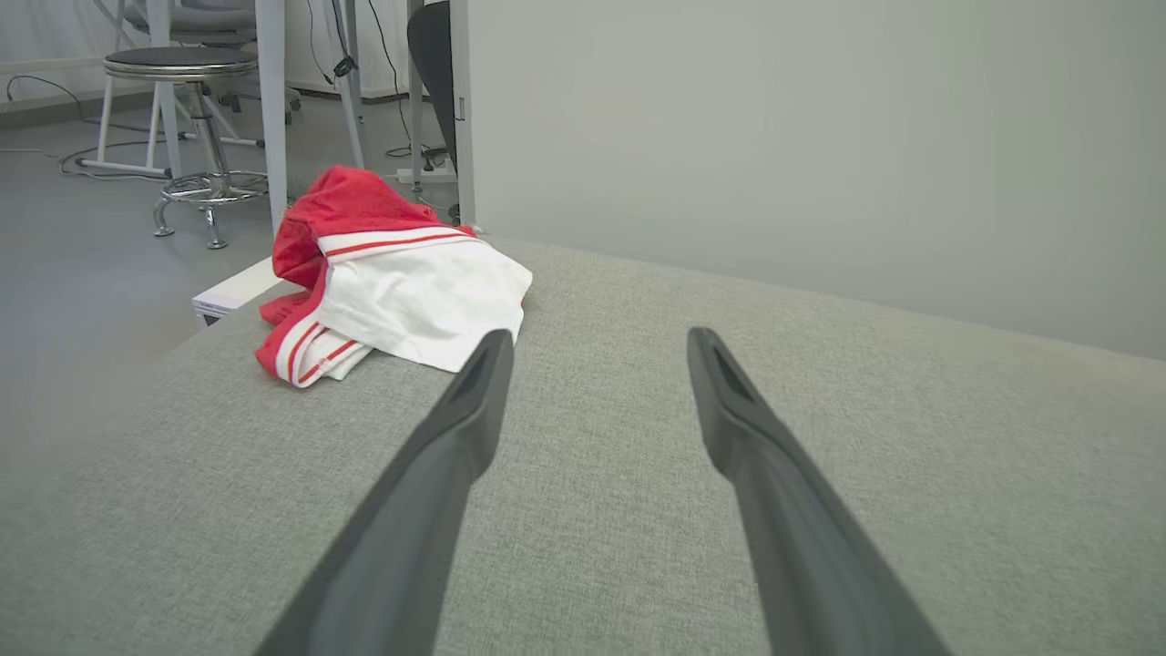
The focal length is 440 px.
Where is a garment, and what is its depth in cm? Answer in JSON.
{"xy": [414, 288], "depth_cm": 30.9}
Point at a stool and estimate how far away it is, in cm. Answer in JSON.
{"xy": [216, 188], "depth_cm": 122.8}
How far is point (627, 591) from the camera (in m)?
0.198
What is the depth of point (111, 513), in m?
0.207
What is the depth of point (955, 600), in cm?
20.0
